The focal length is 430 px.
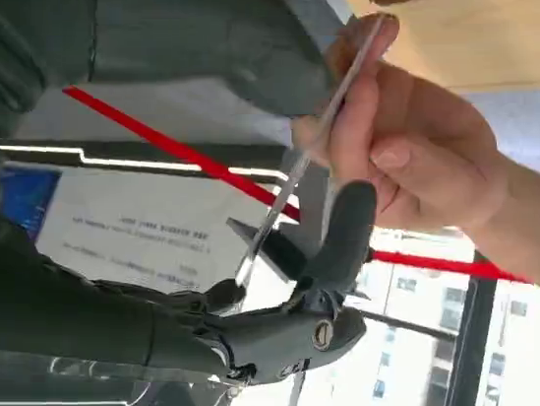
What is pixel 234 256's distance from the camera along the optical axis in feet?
10.89

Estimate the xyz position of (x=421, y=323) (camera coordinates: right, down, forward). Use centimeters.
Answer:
(121.9, 96.8, 333.7)

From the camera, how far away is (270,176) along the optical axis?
3312 millimetres

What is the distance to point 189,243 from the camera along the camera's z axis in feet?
11.70

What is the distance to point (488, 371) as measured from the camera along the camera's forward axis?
2.98 m

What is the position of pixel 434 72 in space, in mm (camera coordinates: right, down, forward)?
(210, -167, 536)

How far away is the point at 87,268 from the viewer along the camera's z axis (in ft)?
13.52

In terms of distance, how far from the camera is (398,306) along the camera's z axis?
3467 mm

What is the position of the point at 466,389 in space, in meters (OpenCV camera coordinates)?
(1.397, 1.324, 2.910)

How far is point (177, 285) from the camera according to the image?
11.483 ft

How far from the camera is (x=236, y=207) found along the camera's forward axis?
3449 millimetres

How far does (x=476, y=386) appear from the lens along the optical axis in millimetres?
2912
